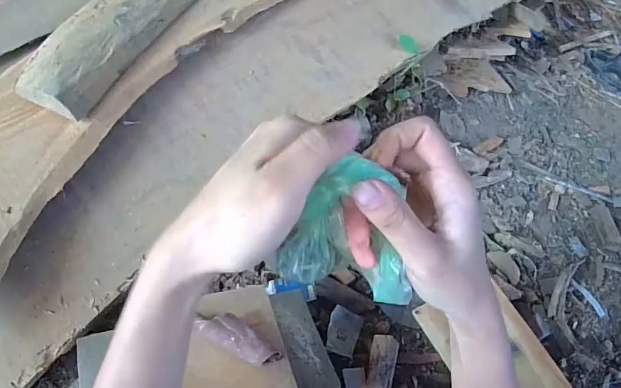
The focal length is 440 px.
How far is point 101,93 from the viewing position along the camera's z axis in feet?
2.83

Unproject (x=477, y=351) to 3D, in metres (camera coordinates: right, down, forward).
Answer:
(0.109, 0.100, 0.255)

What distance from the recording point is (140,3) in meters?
0.95

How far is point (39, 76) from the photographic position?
80.0cm

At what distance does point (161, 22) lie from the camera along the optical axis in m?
0.97

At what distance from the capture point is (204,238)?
19.7 cm

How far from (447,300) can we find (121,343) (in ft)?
0.60

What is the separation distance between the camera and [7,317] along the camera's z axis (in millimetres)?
704

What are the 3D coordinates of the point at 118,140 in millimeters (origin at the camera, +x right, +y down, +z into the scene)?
(-410, -124, 869)

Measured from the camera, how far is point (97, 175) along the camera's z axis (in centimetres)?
83.8

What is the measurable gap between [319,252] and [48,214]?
0.74 meters

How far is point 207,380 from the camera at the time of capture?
569 mm

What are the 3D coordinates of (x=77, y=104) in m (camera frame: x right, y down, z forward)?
(-0.483, -0.203, 0.811)

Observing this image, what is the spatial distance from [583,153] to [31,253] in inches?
65.77

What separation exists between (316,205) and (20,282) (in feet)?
2.58

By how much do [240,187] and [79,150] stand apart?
30.33 inches

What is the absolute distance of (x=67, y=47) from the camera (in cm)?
84.0

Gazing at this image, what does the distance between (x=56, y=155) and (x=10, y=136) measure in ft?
0.50
